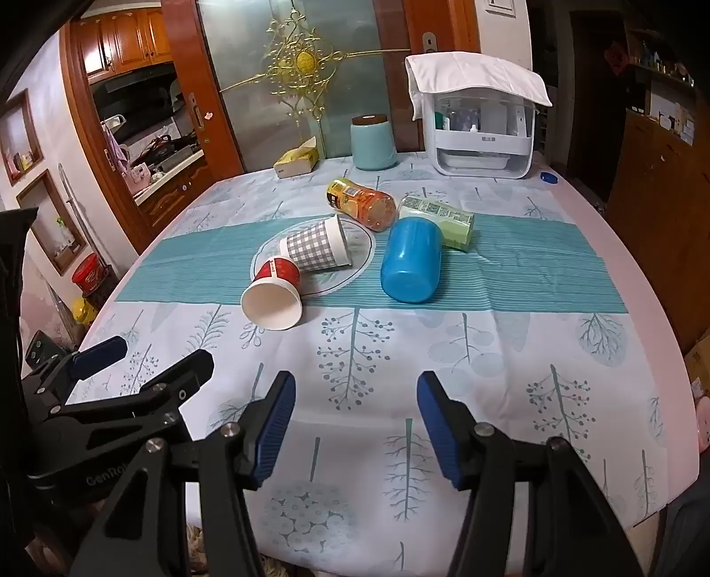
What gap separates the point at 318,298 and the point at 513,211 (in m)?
0.40

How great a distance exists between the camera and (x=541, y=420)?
0.657ft

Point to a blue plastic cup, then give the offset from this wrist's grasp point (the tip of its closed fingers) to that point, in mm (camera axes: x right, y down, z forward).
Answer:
(410,262), offset (59, -84, 163)

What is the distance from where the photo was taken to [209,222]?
590mm

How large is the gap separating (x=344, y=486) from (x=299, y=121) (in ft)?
2.98

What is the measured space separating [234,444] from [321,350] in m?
0.23

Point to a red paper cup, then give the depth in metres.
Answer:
[275, 294], 0.298 metres

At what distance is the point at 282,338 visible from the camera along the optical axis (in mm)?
316

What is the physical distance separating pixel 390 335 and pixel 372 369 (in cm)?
4.7

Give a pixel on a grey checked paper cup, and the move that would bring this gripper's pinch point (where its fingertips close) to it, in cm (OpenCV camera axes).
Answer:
(317, 247), offset (-5.0, -11.2, 21.2)

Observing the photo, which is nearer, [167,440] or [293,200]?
[167,440]

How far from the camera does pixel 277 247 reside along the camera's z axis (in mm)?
447

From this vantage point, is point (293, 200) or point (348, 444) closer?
point (348, 444)

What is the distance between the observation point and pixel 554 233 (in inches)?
14.81

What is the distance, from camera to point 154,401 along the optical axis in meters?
0.09

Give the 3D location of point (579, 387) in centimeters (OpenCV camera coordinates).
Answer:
(24.1, 8.7, 20.8)

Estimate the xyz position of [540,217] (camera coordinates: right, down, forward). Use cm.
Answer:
(35.3, -17.0, 41.2)

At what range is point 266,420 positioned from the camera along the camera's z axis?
0.09m

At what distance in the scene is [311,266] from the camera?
1.176ft

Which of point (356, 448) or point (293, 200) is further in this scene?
point (293, 200)
